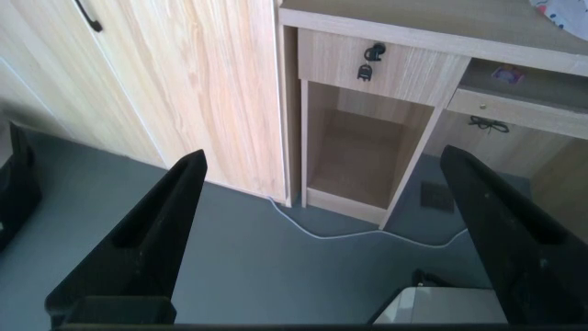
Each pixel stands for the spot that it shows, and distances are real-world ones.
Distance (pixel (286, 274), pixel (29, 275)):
708 millimeters
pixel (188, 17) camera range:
508 millimeters
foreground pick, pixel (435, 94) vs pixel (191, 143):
pixel (435, 94)
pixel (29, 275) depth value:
821 millimeters
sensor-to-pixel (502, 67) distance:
529 millimeters
